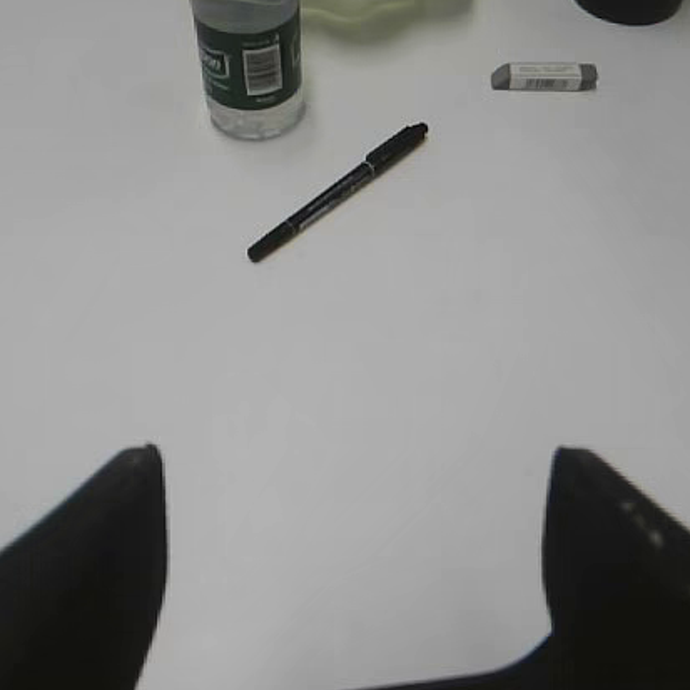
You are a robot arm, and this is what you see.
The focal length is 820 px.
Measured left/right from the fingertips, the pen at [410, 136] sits 39 mm to the right.
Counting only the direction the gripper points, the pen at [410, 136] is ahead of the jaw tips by 390 mm.
